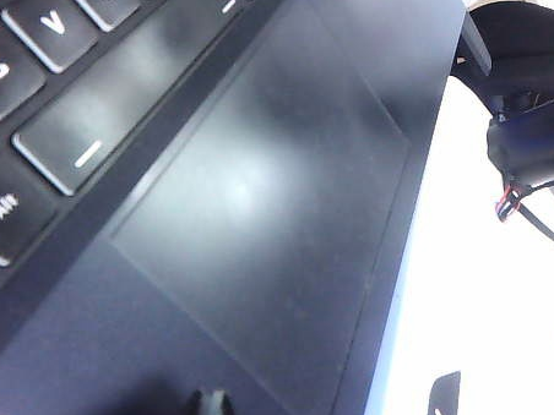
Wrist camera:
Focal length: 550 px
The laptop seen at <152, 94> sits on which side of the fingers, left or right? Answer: left
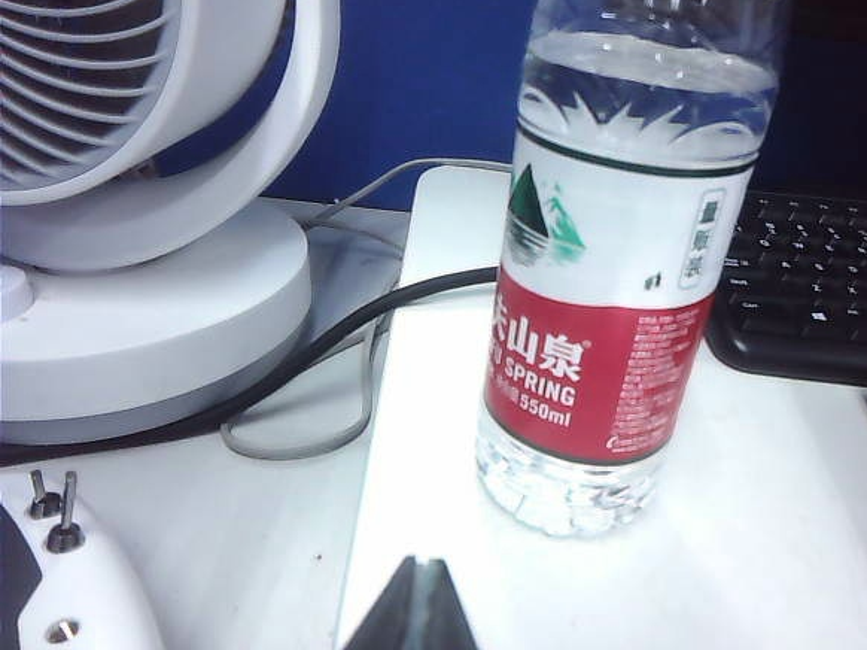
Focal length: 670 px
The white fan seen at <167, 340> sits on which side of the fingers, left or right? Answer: left
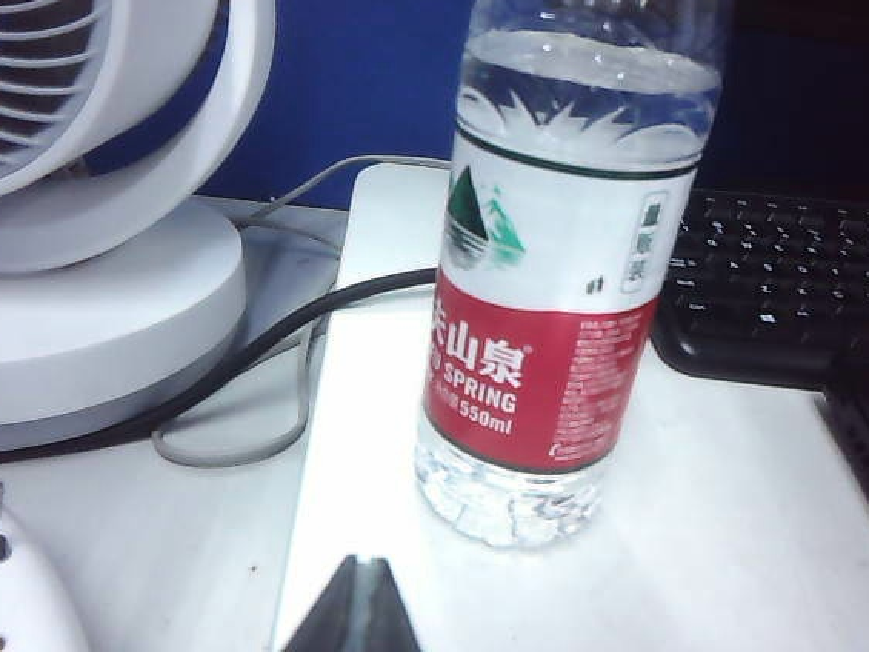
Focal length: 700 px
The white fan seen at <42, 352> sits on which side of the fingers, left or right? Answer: left
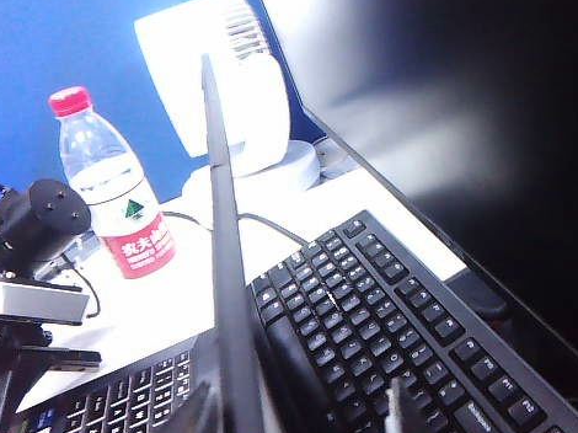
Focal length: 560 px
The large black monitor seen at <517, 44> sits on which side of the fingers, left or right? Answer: right
